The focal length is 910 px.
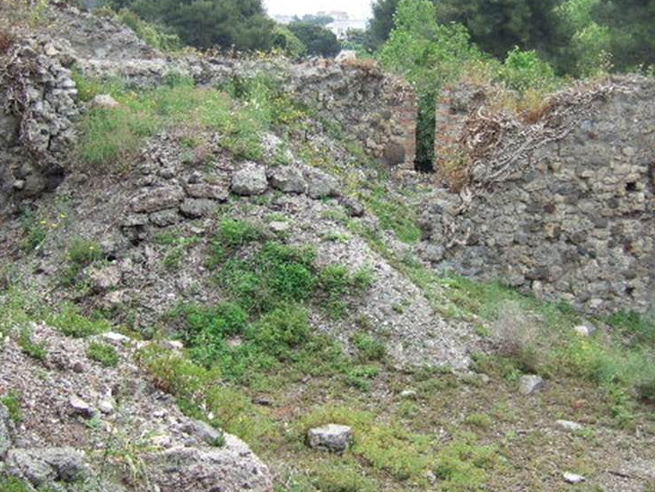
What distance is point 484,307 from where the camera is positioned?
853 cm

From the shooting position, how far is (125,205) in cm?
821

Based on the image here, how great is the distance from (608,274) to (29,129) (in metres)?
6.06

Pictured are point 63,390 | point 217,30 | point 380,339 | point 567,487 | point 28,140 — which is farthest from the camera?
point 217,30

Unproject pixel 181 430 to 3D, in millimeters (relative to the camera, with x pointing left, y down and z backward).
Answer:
(754, 953, -4757)

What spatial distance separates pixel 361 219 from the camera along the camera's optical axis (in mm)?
9246

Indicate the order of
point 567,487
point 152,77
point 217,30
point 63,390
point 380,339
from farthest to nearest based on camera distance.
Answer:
1. point 217,30
2. point 152,77
3. point 380,339
4. point 567,487
5. point 63,390

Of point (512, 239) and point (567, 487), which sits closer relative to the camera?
point (567, 487)

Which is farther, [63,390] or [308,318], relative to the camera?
[308,318]

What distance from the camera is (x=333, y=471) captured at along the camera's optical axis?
5.35 m

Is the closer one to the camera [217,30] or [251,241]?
[251,241]

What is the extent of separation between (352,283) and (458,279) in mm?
1911

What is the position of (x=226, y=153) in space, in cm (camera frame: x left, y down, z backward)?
(97, -89, -880)

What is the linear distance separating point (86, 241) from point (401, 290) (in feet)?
9.15

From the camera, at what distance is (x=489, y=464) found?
602cm

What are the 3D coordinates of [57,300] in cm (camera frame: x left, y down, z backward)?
(219, 44, -743)

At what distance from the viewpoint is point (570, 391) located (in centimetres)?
727

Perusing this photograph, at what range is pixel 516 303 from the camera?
872 centimetres

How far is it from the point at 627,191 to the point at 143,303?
206 inches

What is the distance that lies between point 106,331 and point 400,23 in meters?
32.5

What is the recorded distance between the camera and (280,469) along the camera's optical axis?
16.6 feet

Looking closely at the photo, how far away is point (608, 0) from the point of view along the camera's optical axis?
3179 cm

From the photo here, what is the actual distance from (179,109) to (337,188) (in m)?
1.90
